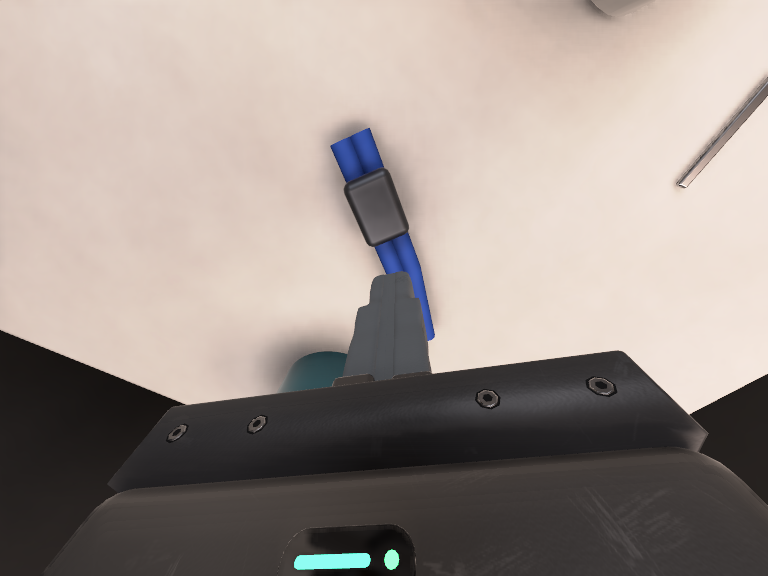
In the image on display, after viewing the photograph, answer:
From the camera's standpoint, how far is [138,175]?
22.1 cm

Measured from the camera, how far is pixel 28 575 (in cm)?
72.9

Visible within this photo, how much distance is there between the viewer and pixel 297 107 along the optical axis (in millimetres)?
194

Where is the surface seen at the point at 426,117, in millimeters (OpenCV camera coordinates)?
(29, -118, 193)

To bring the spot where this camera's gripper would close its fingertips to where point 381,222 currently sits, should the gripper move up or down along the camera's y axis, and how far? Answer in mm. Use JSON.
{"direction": "up", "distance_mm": 48}

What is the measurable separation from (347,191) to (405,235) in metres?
0.057

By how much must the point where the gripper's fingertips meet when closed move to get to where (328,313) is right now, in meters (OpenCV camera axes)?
(-0.060, 0.025, 0.124)

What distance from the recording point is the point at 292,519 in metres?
0.044

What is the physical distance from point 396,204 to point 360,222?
2.8cm

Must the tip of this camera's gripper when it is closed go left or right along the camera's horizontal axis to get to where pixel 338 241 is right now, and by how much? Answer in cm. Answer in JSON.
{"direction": "left", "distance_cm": 4.4}

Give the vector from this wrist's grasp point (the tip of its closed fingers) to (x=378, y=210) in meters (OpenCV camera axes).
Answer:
(-0.009, -0.055, 0.044)

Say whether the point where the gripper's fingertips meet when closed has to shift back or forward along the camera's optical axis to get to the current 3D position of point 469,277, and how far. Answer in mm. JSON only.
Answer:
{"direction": "forward", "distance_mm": 97}

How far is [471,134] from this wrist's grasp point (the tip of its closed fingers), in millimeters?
130

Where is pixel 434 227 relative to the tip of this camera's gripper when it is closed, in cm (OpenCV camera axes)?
(3.6, -5.0, 7.7)

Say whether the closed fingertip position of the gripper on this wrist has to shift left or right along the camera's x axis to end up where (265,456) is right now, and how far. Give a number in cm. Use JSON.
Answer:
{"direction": "left", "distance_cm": 2.9}

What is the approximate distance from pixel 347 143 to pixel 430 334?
171mm

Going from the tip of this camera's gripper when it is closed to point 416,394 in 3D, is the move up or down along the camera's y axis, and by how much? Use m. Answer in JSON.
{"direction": "down", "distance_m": 0.022}

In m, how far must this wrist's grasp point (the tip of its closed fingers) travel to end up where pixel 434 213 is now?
0.100

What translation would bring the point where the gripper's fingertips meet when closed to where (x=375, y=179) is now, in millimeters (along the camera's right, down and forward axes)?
(-11, -73, 35)

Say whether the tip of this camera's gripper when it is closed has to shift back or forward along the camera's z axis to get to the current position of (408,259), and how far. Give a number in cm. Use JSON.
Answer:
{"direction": "forward", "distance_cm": 7.5}
